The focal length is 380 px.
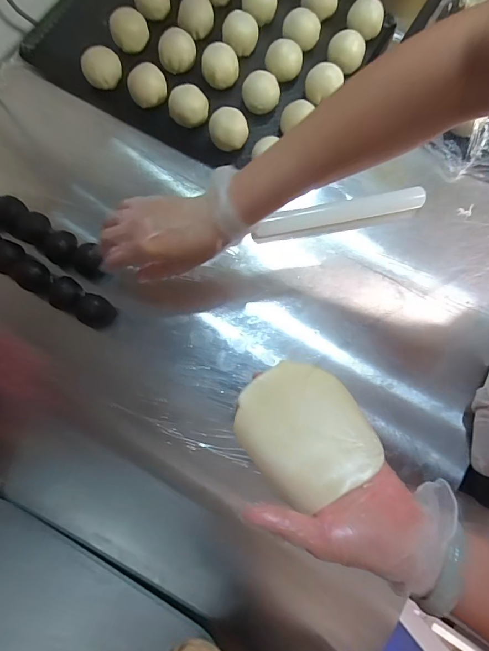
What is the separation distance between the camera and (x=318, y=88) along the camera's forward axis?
52.2 cm

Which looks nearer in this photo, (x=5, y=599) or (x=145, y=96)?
(x=5, y=599)

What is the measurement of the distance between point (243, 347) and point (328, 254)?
166 mm

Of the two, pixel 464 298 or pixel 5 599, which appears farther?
pixel 464 298

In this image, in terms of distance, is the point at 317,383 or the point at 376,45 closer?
the point at 317,383

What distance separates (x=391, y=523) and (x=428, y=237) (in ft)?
1.223

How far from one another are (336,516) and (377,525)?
1.09 inches

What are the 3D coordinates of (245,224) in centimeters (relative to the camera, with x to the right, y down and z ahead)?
(0.1, -9.0, 34.3)

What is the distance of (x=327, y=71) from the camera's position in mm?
511

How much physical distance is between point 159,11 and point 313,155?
471mm

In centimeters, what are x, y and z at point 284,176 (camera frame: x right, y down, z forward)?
(3.2, -12.0, 30.8)

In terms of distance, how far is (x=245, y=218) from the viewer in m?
0.338

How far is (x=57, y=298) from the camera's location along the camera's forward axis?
450 mm

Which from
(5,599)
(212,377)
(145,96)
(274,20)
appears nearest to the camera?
(5,599)

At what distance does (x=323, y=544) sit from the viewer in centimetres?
24.9

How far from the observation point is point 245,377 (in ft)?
1.484

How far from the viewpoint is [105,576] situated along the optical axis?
382 mm

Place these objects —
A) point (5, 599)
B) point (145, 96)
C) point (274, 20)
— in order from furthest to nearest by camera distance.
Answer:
point (274, 20) > point (145, 96) > point (5, 599)

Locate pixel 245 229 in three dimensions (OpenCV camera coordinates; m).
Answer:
(0.001, -0.087, 0.347)

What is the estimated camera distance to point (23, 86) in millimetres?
567

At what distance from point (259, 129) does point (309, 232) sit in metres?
0.164

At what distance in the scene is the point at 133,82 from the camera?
0.514 metres

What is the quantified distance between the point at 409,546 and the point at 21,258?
19.32 inches
